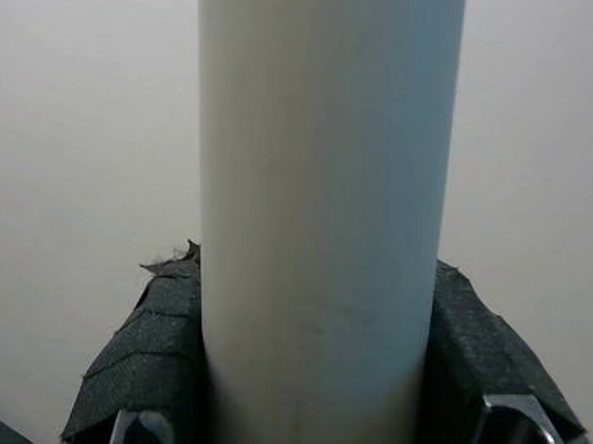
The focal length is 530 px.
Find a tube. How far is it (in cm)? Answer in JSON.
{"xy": [333, 203], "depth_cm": 5.8}
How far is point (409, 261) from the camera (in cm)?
6.2
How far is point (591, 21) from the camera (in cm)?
52.3
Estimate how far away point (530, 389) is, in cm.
6.0
